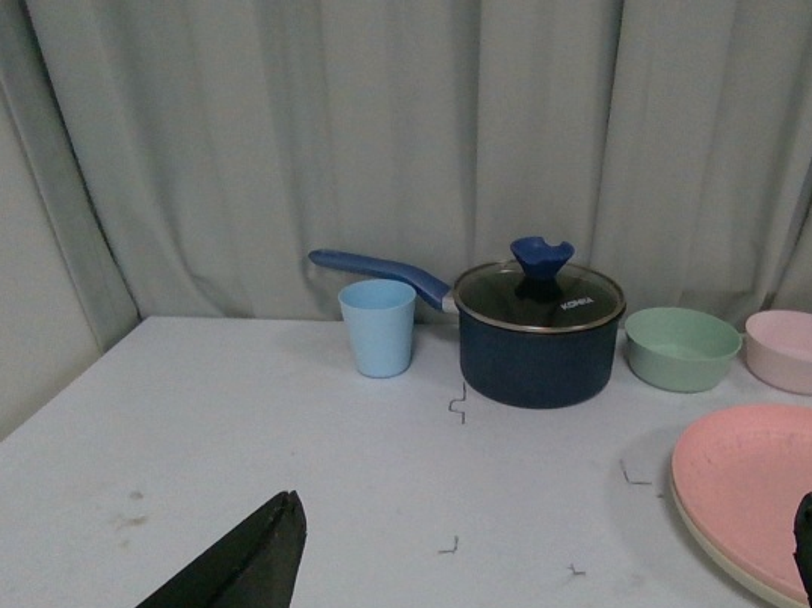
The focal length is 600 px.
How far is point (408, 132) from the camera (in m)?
0.58
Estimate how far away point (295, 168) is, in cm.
60.9
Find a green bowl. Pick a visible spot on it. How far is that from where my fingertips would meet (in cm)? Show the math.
Where the fingertips would meet: pixel (535, 497), depth ~ 10.2 cm
Green bowl: pixel (675, 332), depth ~ 67.9 cm
Ahead = object depth - fingertip depth = 67.9 - 10.2 = 57.7 cm
Right of the fingertips ~ 20.8 cm
Down from the fingertips ~ -6.4 cm
Distance = sqrt(ahead**2 + right**2 + down**2) = sqrt(57.7**2 + 20.8**2 + (-6.4)**2) = 61.7 cm
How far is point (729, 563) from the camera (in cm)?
38.3
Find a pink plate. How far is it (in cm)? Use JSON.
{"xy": [746, 463], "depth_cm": 50.1}
